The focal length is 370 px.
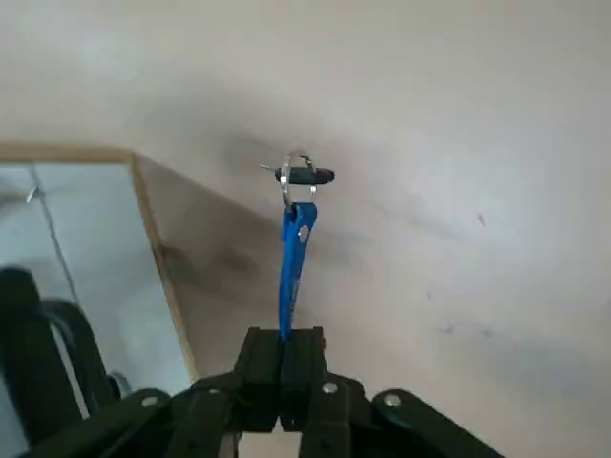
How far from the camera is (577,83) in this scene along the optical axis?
0.279 metres

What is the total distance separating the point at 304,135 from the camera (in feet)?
1.007

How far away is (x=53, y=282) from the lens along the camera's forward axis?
213 mm

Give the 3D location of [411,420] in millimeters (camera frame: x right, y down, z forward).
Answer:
(25, 46, 89)

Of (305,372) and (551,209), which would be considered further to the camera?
(551,209)

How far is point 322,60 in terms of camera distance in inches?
11.60

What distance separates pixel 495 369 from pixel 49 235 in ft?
1.178

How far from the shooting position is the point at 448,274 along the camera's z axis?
31.5 centimetres

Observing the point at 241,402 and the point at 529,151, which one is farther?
the point at 529,151

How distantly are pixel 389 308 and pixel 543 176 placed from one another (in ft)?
0.544

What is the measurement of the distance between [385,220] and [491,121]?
0.114 meters

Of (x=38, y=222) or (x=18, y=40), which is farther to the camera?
(x=18, y=40)

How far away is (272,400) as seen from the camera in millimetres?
111

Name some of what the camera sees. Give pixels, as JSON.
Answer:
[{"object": "key", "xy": [294, 260]}]

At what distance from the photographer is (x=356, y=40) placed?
28.9cm

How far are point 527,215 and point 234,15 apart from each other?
28.8 centimetres

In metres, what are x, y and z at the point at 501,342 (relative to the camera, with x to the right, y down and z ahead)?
(0.169, 0.096, 0.321)

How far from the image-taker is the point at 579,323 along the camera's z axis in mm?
311
